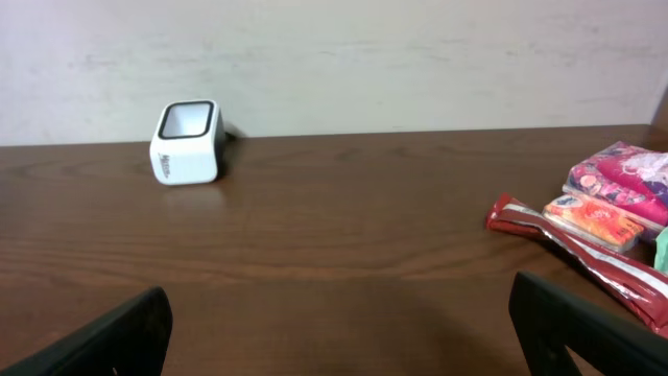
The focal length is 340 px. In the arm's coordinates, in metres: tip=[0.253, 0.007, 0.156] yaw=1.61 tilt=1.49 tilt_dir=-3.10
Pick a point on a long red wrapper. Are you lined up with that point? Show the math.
Long red wrapper: at (634, 282)
Spot straight below the gripper: below the image
Error right in the image: about 0.242 m
Error up in the image: about 0.138 m
Image right, in the arm's axes = (cos(yaw), sin(yaw)) = (cos(1.61), sin(1.61)) = (-0.039, 0.999)
Image up, in the arm's axes = (-sin(yaw), cos(yaw)) = (-0.999, -0.039)
Move = error right * image right + error up * image up = 0.242 * (-0.039, 0.999) + 0.138 * (-0.999, -0.039) = (-0.147, 0.236) m
New position = tip + move = (0.253, 0.007) + (-0.147, 0.236) = (0.106, 0.243) m
Length of the move = sqrt((-0.147)^2 + 0.236^2) = 0.278 m
Lined up (within 0.02 m)? 0.278 >= 0.02, so no
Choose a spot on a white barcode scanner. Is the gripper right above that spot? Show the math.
White barcode scanner: at (189, 137)
Spot straight below the gripper: below the image
Error right in the image: about -0.201 m
Error up in the image: about 0.371 m
Image right, in the arm's axes = (cos(yaw), sin(yaw)) = (cos(1.61), sin(1.61)) = (-0.039, 0.999)
Image up, in the arm's axes = (-sin(yaw), cos(yaw)) = (-0.999, -0.039)
Move = error right * image right + error up * image up = -0.201 * (-0.039, 0.999) + 0.371 * (-0.999, -0.039) = (-0.363, -0.215) m
New position = tip + move = (0.253, 0.007) + (-0.363, -0.215) = (-0.110, -0.208) m
Length of the move = sqrt((-0.363)^2 + (-0.215)^2) = 0.422 m
Lined up (within 0.02 m)? 0.422 >= 0.02, so no
